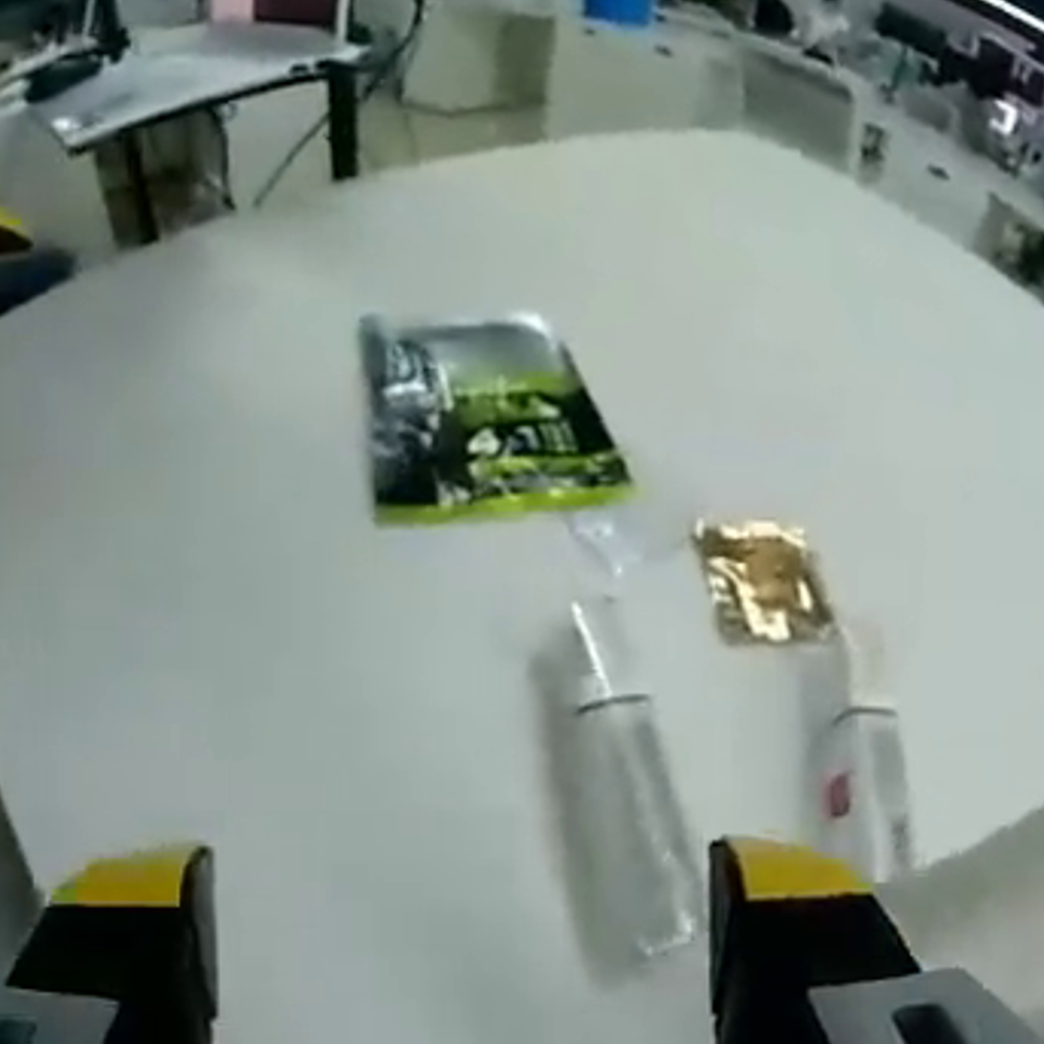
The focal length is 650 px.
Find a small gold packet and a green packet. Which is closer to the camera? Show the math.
Small gold packet: pixel (759, 564), depth ≈ 27.2 cm
Green packet: pixel (488, 427), depth ≈ 31.2 cm
Depths: 27.2 < 31.2
Closer: small gold packet
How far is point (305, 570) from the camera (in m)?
0.261
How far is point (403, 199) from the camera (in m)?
0.502
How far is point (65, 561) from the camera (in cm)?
25.8
